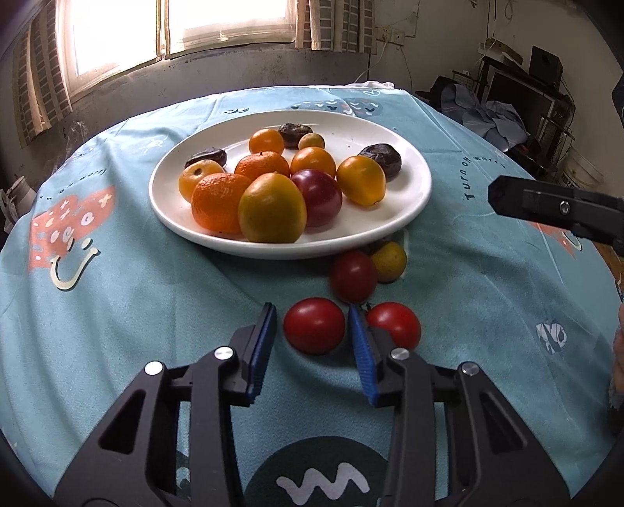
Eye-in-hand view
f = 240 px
How far back from the lens is the darker red fruit located at 353,281, in centimetres? A rough figure will do. Use a full sentence. The depth at the darker red fruit located at 353,281 is 13cm.
Estimate the camera's range to the small yellow-green fruit located at 389,261. (in centimetres) A rough figure will do. Use a full sentence. From where the picture was taken, the small yellow-green fruit located at 389,261 is about 14cm away.
Work out how far the round glossy red tomato located at 314,331 is from the camera's viewpoint. (in centimetres) A rough figure will do. Use a full sentence. From the viewpoint of this photo, the round glossy red tomato located at 314,331 is 10cm away.
Which is nearer to us in this shot, point 327,267 or point 410,372? Use a full sentence. Of point 327,267 and point 410,372, the lower depth value goes to point 410,372.
Depth reading at the white oval ceramic plate located at 390,230, in centimetres? A rough figure will do. Use a full sentence. From the lens, the white oval ceramic plate located at 390,230 is about 13cm away.
Which is farther from the spot the photo was taken from, point 487,318 or point 512,183? Use a full sentence. Measured from the camera, the farther of point 487,318 and point 512,183 is point 487,318.
The light-blue printed tablecloth located at 117,312 — depth, in centimetres? A rough figure will do. Use a full sentence. The light-blue printed tablecloth located at 117,312 is at a depth of 12cm.
